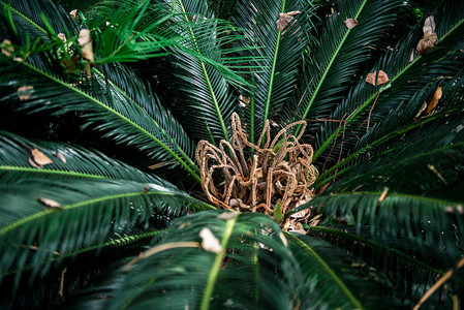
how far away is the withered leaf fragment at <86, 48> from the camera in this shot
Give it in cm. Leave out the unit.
82.2

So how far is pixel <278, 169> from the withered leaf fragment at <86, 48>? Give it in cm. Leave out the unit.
63.8

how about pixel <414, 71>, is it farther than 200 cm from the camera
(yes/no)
no

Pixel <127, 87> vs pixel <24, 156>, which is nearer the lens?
pixel <24, 156>

